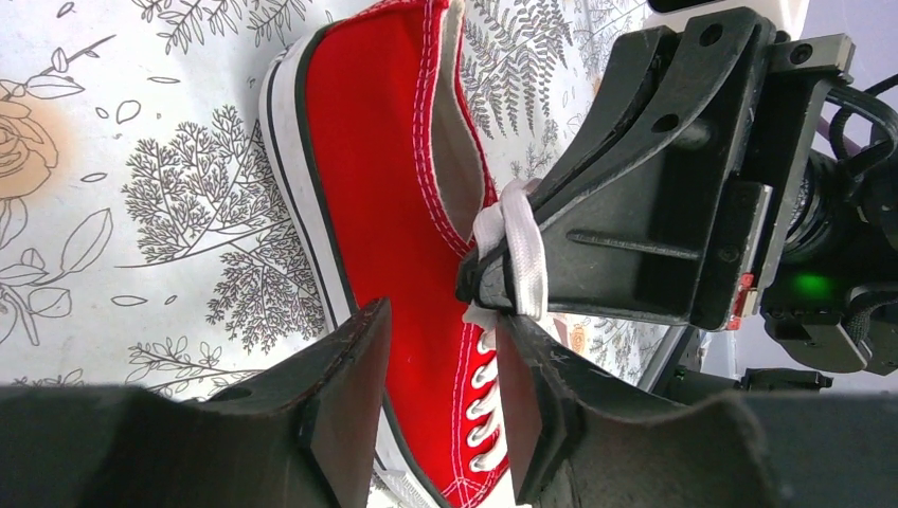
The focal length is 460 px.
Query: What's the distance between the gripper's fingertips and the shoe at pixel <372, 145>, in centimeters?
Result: Estimated at 5.9 centimeters.
